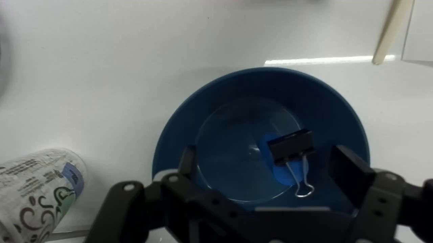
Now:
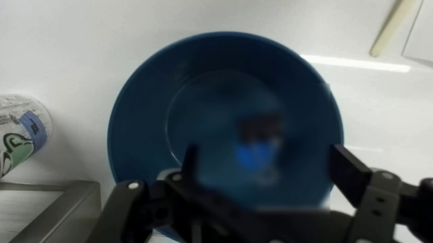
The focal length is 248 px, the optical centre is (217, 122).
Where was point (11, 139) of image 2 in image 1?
[60, 193]
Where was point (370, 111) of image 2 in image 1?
[382, 113]
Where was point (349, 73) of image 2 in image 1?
[357, 82]
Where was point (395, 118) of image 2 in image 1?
[406, 116]
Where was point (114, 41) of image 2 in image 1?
[138, 86]
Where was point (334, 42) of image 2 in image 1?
[338, 56]
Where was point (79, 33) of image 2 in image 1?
[105, 84]
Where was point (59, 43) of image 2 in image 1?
[87, 95]
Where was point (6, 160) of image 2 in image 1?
[58, 213]
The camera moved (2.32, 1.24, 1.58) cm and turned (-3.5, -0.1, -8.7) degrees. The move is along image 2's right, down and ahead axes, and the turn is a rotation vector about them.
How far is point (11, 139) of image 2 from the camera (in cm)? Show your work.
In image 1: (60, 193)
Lens distortion: small
Without the rotation = (60, 193) rotated by (3.5, 0.1, 8.7) degrees = (55, 153)
Shift in x = 55 - 11 = 44 px
Pixels from centre = 55 - 217 = -162 px
Depth = (focal length * move right - pixels from centre * move ahead) / shift = (248 * 2.32 - (-162) * 1.58) / 44 = (575.36 - (-255.96)) / 44 = 831.32 / 44 = 18.9 cm
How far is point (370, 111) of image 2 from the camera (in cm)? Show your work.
In image 1: (382, 113)
Lens distortion: small
Without the rotation = (382, 113) rotated by (3.5, 0.1, 8.7) degrees = (383, 123)
Shift in x = 383 - 370 = 13 px
Pixels from centre = 383 - 217 = 166 px
Depth = (focal length * move right - pixels from centre * move ahead) / shift = (248 * 2.32 - 166 * 1.58) / 13 = (575.36 - 262.28) / 13 = 313.08 / 13 = 24.1 cm
